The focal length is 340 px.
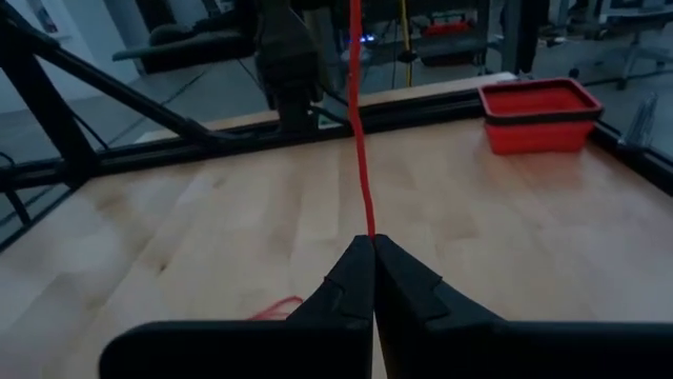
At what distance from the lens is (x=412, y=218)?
13.15 inches

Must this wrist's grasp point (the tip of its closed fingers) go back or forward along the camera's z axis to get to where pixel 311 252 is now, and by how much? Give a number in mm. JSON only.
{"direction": "forward", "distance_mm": 209}

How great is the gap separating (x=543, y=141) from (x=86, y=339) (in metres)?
0.480

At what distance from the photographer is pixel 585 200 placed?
31.3 cm

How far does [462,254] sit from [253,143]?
13.96 inches

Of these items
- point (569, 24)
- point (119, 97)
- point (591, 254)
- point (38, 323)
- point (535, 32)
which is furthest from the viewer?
point (569, 24)

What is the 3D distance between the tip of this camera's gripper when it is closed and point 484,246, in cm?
21.2

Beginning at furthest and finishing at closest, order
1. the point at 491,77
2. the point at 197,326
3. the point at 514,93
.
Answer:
the point at 491,77 > the point at 514,93 > the point at 197,326

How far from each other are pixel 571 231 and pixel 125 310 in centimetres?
39.0

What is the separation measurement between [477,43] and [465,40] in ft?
0.522

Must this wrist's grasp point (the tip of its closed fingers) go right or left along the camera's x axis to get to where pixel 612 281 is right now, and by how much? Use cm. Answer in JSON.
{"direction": "right", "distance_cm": 18.4}

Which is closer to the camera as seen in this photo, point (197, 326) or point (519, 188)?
point (197, 326)

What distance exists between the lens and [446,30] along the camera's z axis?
293.5 centimetres

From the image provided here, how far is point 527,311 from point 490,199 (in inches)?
5.10

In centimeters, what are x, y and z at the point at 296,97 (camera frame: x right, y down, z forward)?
(-6.3, -13.5, 49.2)

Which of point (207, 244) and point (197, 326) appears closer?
point (197, 326)

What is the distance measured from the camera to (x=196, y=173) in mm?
498

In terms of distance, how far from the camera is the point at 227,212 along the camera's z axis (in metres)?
0.398

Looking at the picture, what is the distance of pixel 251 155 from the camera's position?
20.36 inches

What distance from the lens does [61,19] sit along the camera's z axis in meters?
4.112

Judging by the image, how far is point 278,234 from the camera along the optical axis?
0.349 metres

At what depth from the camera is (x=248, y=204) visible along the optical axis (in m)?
0.404

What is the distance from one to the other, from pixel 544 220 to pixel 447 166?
0.411 ft

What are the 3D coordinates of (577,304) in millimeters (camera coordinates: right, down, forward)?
(163, 78, 230)

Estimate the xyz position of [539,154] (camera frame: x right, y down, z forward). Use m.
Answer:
(0.230, -0.042, 0.388)

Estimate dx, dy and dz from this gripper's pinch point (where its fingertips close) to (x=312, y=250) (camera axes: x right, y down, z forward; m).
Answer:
(-0.036, 0.037, 0.211)

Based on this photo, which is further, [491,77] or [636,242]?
[491,77]
